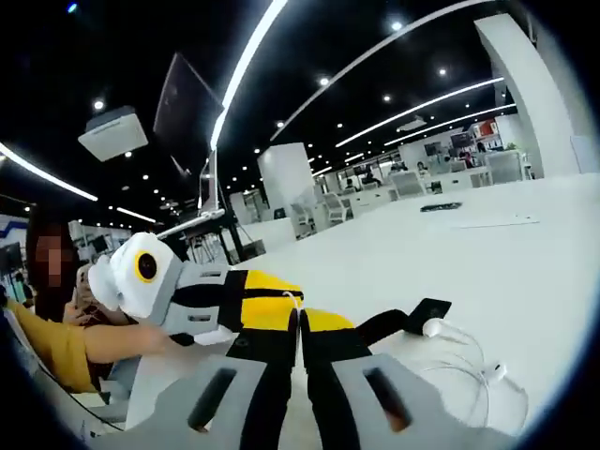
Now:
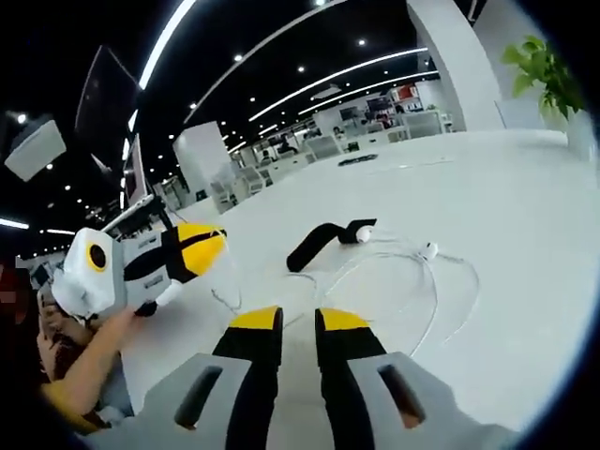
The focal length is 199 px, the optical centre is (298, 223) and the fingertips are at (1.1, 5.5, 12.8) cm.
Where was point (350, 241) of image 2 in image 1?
[414, 332]
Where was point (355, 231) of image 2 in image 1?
[422, 323]
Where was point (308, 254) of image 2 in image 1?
[370, 338]
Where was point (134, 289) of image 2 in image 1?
[176, 314]
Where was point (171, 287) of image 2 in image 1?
[216, 332]
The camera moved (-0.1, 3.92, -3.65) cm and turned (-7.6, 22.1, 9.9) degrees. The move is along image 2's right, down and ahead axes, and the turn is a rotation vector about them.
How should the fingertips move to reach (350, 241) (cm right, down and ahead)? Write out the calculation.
Match in image 1: (414, 332)
Lens distortion: too large to triangulate
Depth ≈ 20.2 cm
Right of the camera = (x − centre x) × depth / focal length = (350 − 298) × 20.2 / 199 = 5.3 cm
Down from the camera = (y − centre y) × depth / focal length = (241 − 223) × 20.2 / 199 = 1.8 cm
From the fingertips = (right, down, depth) − fingertips = (5.3, 1.8, 20.2) − (1.1, 5.5, 12.8) = (4.2, -3.7, 7.4) cm
Between the fingers? no
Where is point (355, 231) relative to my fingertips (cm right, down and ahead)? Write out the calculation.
Match in image 1: (422, 323)
Lens distortion: too large to triangulate
Depth ≈ 20.7 cm
Right of the camera ≈ 6.1 cm
Down from the camera ≈ 0.8 cm
From the fingertips = (right, down, depth) − fingertips = (6.1, 0.8, 20.7) − (1.1, 5.5, 12.8) = (5.0, -4.7, 7.9) cm
Between the fingers? no
